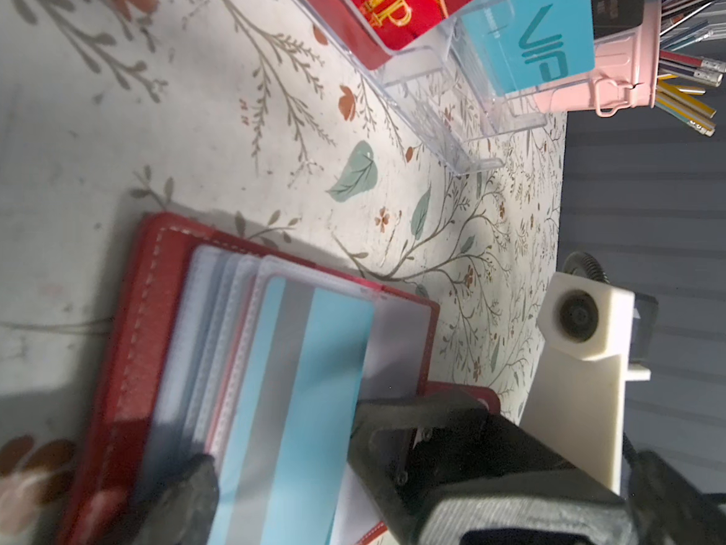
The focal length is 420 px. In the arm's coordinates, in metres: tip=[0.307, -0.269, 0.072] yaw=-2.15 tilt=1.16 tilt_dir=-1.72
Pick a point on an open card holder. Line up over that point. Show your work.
Open card holder: pixel (127, 355)
Spot straight below the gripper: (268, 434)
Offset right in the image ≈ -0.030 m
Offset up in the image ≈ 0.029 m
Image right, in the arm's axes = (cos(yaw), sin(yaw)) = (cos(-2.15), sin(-2.15)) = (-0.547, -0.837)
Image up, in the arm's axes = (-sin(yaw), cos(yaw)) = (0.837, -0.547)
Move = offset right * image right + offset up * image up = -0.030 * (-0.547, -0.837) + 0.029 * (0.837, -0.547) = (0.041, 0.009) m
New position = tip + move = (0.307, -0.269) + (0.041, 0.009) = (0.348, -0.260) m
Distance to move = sqrt(0.041^2 + 0.009^2) = 0.042 m
Lined up already (within 0.02 m)? 0.042 >= 0.02, so no
